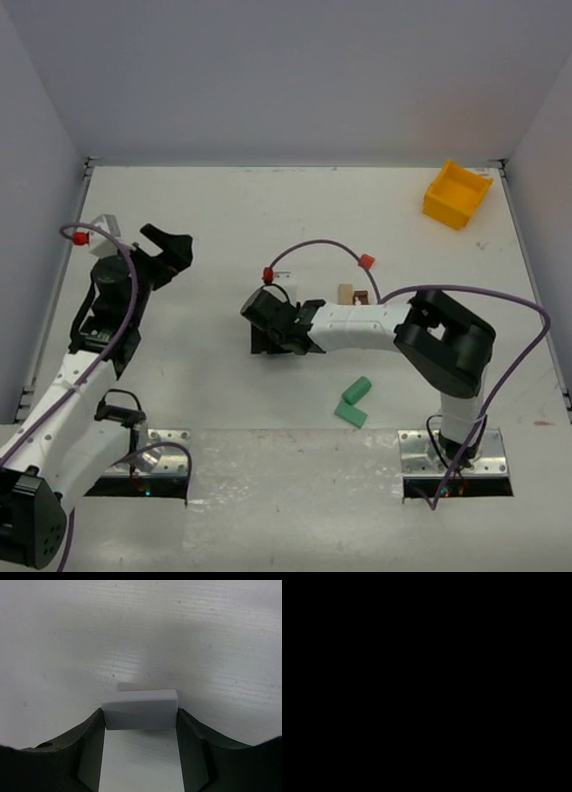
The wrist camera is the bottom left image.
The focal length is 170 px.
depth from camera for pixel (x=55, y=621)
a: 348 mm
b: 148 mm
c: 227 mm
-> b
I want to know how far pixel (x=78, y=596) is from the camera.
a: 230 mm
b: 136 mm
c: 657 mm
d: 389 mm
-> b
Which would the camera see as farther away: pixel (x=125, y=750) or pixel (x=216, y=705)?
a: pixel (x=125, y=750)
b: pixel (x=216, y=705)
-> a
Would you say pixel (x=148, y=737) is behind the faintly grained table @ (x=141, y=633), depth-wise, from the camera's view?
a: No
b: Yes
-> b
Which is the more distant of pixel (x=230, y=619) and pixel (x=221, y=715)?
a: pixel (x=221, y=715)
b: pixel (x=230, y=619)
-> a
